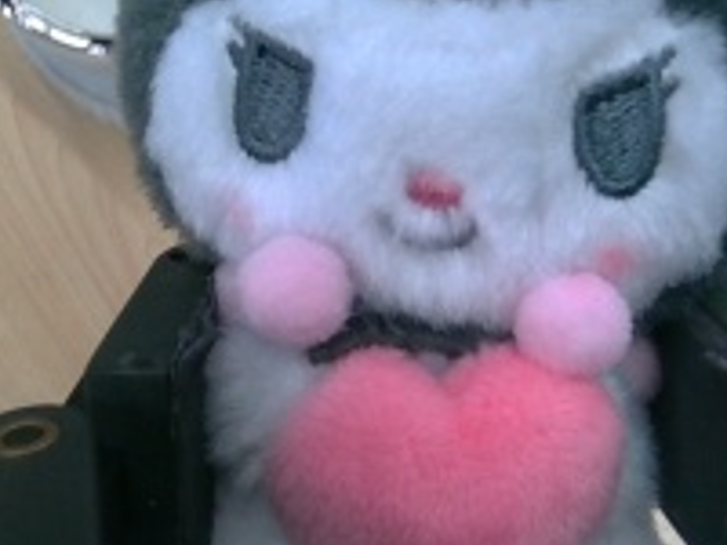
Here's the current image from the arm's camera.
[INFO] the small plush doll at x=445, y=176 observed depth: 2.8 inches.
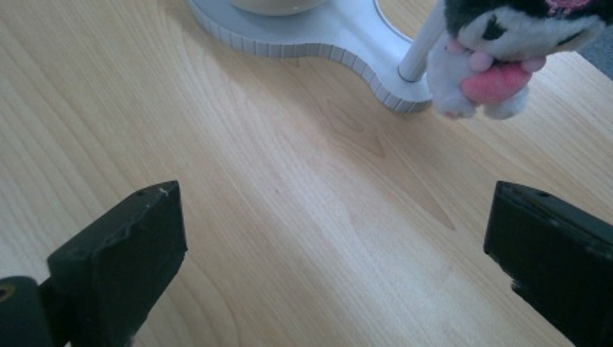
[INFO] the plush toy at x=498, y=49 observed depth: 5.5 inches.
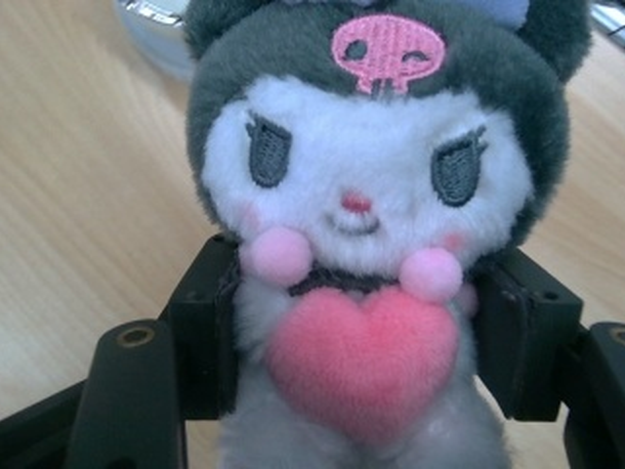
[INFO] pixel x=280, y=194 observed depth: 2.9 inches.
